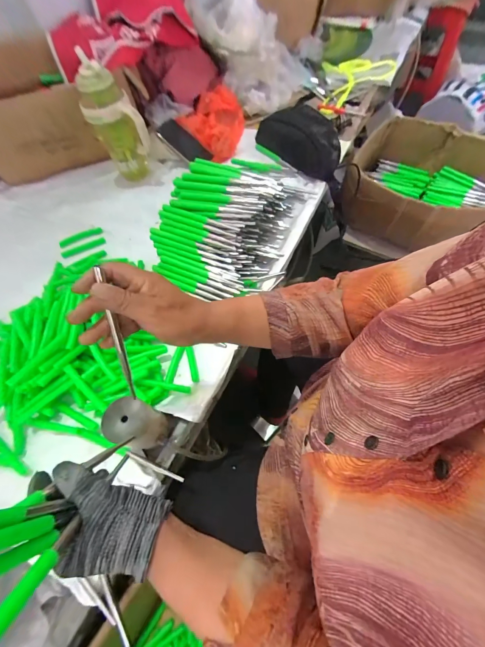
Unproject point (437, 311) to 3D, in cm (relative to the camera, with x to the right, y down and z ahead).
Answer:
(15.7, -1.0, 21.7)

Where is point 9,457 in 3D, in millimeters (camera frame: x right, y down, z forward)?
(-400, 229, 462)

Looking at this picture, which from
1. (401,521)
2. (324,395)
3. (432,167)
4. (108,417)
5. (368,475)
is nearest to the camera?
(401,521)

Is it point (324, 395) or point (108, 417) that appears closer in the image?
point (324, 395)

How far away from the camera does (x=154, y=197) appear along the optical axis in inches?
28.04

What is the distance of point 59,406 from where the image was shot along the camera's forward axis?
0.48 metres

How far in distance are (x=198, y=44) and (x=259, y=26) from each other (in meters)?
0.20

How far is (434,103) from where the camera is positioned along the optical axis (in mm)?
1406

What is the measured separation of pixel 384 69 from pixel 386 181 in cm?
36.5

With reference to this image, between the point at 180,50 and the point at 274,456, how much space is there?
40.95 inches

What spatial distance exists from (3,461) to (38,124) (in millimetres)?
741

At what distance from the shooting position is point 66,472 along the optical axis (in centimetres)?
24.9

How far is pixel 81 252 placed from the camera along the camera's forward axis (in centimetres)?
66.0

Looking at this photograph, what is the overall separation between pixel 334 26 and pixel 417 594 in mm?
1676

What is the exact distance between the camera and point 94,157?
761 millimetres

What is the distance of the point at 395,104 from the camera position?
1.15 m

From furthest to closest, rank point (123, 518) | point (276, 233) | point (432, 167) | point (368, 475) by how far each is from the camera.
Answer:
point (432, 167)
point (276, 233)
point (123, 518)
point (368, 475)

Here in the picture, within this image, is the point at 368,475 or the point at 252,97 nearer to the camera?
the point at 368,475

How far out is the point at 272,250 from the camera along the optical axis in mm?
611

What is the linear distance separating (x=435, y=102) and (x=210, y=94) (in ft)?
4.43

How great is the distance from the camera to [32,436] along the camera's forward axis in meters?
0.47

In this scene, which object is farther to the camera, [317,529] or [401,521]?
[317,529]

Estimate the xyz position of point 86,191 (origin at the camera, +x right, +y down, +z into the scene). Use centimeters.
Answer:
(-42.4, -35.9, 73.4)
